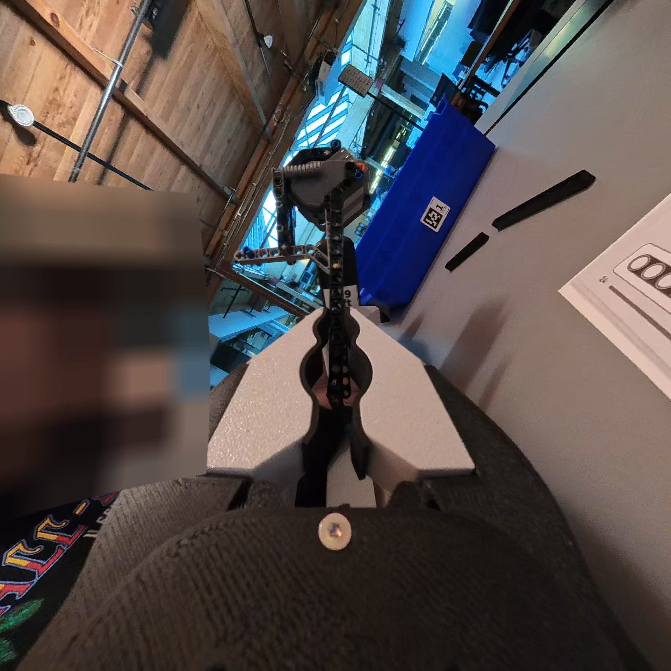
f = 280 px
Between the assembly seen at x=323, y=188 and point x=201, y=154, the lens is nearest to the assembly seen at x=323, y=188.
The distance between the camera and point x=408, y=474 comes out to 0.06 m.
The actual distance between the assembly seen at x=323, y=188 and point x=408, y=474 is close to 0.17 m.
Taking depth into account, point x=491, y=445 and point x=138, y=101 are 3.63 m apart.
Between point x=201, y=154 and point x=524, y=317, the distance is 4.91 m.
Point x=491, y=445 is at a depth of 0.07 m.
The depth of point x=127, y=43 is 2.01 m.
